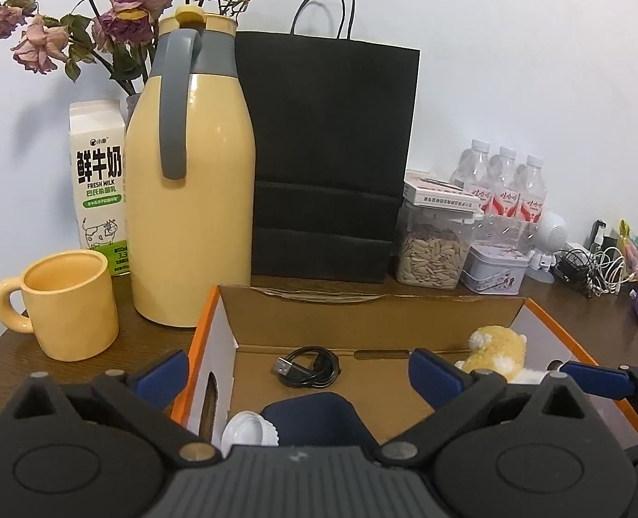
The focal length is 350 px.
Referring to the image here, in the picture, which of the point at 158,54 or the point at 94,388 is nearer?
the point at 94,388

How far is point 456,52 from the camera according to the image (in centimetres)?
47.3

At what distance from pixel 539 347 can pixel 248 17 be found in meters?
0.581

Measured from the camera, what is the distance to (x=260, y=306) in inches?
11.59

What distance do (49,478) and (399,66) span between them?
463mm

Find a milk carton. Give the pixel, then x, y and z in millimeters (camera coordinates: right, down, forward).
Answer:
[98,184], at (-264, -92, 349)

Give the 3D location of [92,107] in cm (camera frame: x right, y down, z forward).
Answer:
(-27.8, -19.2, 33.1)

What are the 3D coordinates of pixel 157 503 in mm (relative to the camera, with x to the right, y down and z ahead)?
(-25, 40, 41)

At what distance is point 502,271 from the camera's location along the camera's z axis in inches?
18.99

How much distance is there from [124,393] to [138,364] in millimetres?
232

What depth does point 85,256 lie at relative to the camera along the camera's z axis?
0.294 m

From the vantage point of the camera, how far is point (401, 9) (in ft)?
1.443

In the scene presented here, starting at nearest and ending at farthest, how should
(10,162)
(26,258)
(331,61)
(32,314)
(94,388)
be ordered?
(94,388)
(32,314)
(331,61)
(10,162)
(26,258)

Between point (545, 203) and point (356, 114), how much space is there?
0.468 m

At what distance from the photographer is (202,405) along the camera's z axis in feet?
0.616

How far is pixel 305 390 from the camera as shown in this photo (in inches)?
10.89

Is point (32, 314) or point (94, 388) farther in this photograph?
point (32, 314)

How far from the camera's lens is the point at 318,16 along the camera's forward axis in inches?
17.27

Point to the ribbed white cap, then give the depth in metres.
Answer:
[248,429], 0.189 metres
